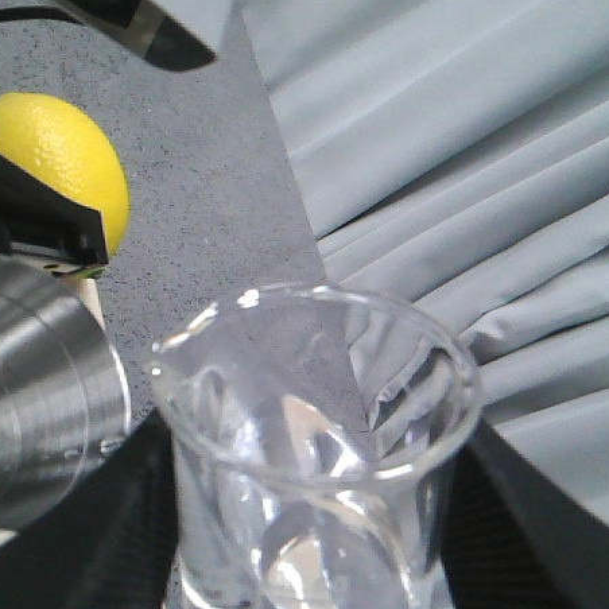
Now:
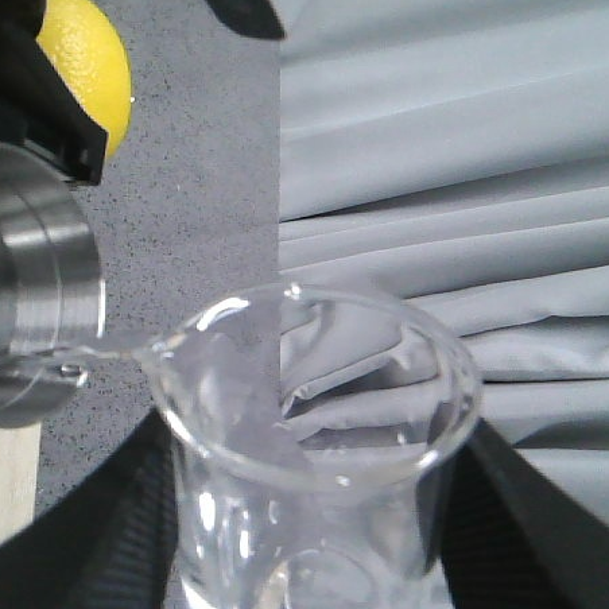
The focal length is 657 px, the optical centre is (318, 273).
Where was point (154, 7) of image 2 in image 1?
[128, 82]
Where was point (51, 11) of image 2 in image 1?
[20, 119]
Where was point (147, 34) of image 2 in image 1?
[129, 109]
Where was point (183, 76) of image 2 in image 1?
[177, 136]
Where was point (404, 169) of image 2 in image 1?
[418, 147]
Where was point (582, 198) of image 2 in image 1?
[606, 111]
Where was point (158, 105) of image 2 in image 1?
[162, 172]
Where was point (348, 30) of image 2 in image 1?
[319, 36]
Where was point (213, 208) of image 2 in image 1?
[246, 249]
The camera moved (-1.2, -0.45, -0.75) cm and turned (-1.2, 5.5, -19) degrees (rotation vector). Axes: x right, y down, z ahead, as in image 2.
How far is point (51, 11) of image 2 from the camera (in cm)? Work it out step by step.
Same point in image 1: (20, 119)
Lens distortion: small
Corrected for the turn = (20, 119) rotated by (1.2, -5.5, 19) degrees = (13, -7)
Shift in x = 13 - 51 = -38 px
Pixels from centre = 13 - 318 = -305 px
Depth = (focal length × move right - pixels from centre × move ahead) / shift = (657 × (-1.2) - (-305) × (-0.75)) / (-38) = (-788.4 - 228.75) / (-38) = -1017.15 / (-38) = 26.8 cm
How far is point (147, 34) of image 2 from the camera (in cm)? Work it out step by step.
Same point in image 1: (129, 109)
Lens distortion: small
Corrected for the turn = (129, 109) rotated by (1.2, -5.5, 19) degrees = (128, 24)
Shift in x = 128 - 147 = -19 px
Pixels from centre = 128 - 318 = -190 px
Depth = (focal length × move right - pixels from centre × move ahead) / shift = (657 × (-1.2) - (-190) × (-0.75)) / (-19) = (-788.4 - 142.5) / (-19) = -930.9 / (-19) = 49.0 cm
